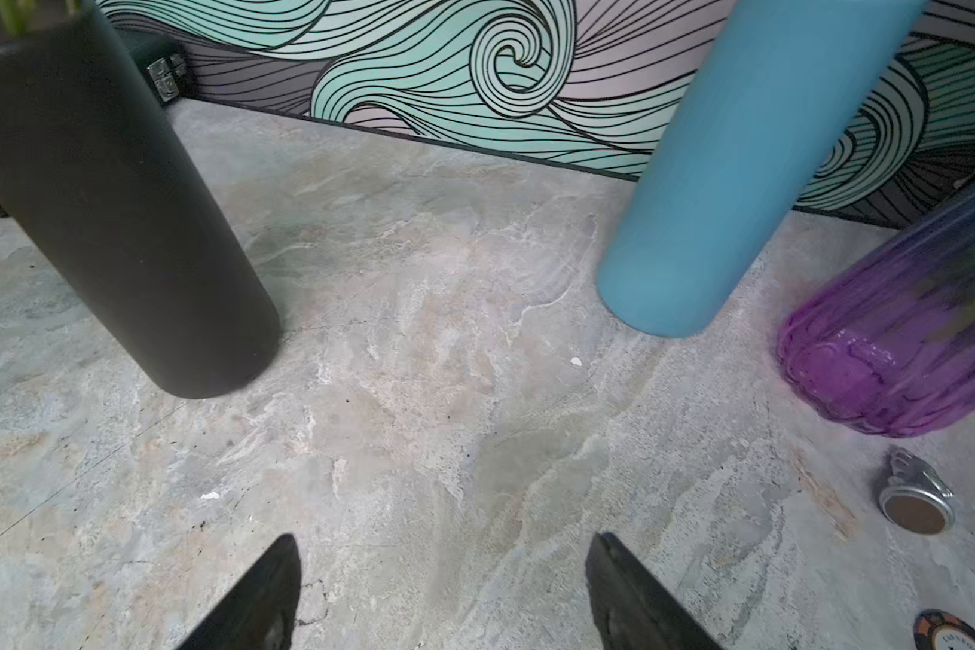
### Suppose the purple vase at (890, 344) and the black vase at (41, 103) were shifted, keeping their distances from the camera, so it looked straight through both. Which would be in front, the black vase at (41, 103) or the purple vase at (890, 344)?
the black vase

### If a flash went off at the camera, which object would its light reach last, the black vase at (41, 103) or the purple vase at (890, 344)?
the purple vase

### The arm nudges the blue vase at (806, 43) directly toward the black vase at (41, 103). In which image direction does the blue vase at (806, 43) move, right or left?
left

### Suppose the purple vase at (890, 344) is pushed on its left side, camera view. Does it slide toward the black vase at (41, 103)?
no

### Was the camera aimed too far right to have the purple vase at (890, 344) centred?
no

### In a y-up frame laid over the photo, is the y component of the offset vector from the blue vase at (806, 43) toward the purple vase at (890, 344) negative or positive?
negative

